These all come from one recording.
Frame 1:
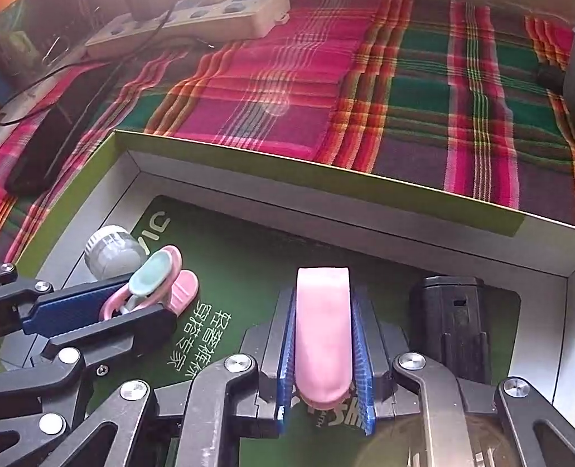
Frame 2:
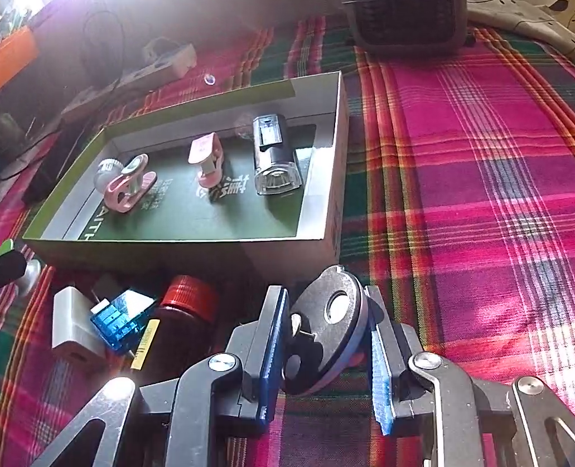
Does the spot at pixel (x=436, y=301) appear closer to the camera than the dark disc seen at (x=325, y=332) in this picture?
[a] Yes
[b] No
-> b
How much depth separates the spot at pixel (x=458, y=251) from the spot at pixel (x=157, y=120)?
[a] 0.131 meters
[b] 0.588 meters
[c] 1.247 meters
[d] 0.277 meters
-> a
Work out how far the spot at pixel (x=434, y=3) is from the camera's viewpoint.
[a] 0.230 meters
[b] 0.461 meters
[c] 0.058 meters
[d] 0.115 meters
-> a
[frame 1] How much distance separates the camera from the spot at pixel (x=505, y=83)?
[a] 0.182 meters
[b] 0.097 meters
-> a
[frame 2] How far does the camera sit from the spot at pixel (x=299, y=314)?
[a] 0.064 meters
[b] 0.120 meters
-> b
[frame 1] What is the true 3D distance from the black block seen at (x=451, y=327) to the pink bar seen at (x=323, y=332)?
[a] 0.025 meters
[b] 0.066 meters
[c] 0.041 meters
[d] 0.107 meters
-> c
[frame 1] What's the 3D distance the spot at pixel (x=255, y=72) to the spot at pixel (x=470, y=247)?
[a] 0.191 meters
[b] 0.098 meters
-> a
